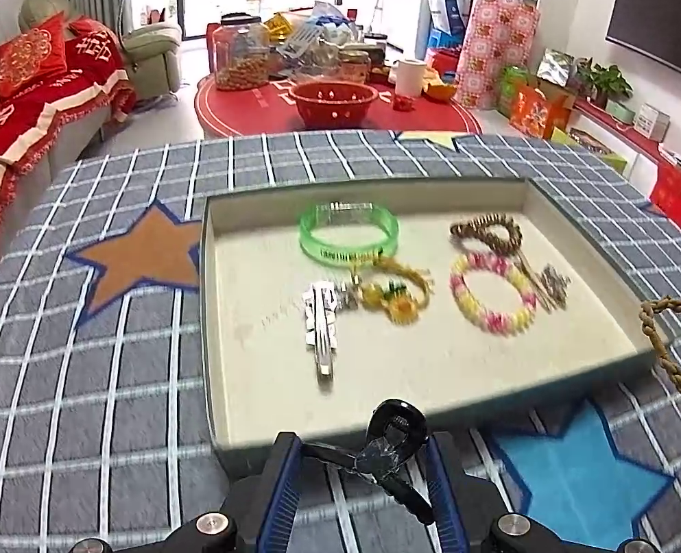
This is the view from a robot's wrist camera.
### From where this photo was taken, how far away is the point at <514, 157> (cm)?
49.5

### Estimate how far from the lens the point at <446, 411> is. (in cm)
17.8

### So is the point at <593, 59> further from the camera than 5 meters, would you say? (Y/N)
N.

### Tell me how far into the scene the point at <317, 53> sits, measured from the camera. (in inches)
45.4

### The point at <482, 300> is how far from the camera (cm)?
27.9

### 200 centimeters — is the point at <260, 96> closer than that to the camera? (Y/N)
Y.

